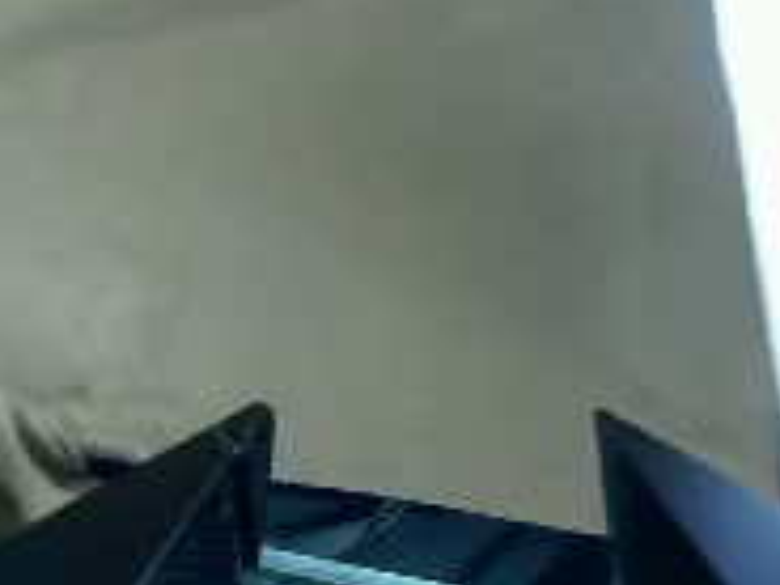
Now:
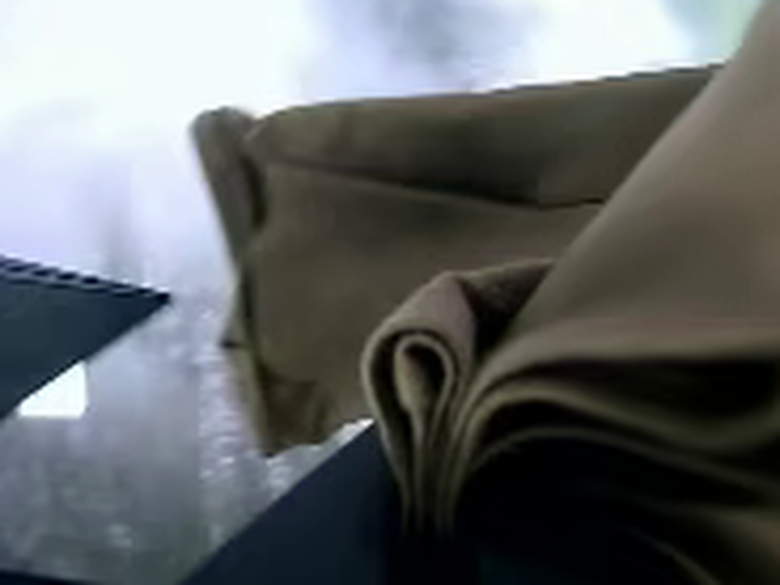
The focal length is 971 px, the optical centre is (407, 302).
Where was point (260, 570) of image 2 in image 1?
on the gripper
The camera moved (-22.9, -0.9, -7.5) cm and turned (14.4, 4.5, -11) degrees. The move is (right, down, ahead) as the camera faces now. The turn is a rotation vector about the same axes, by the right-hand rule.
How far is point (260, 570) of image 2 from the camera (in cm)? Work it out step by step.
Same point in image 1: it moves with the camera, so can't triangulate
Depth ≈ 13.0 cm
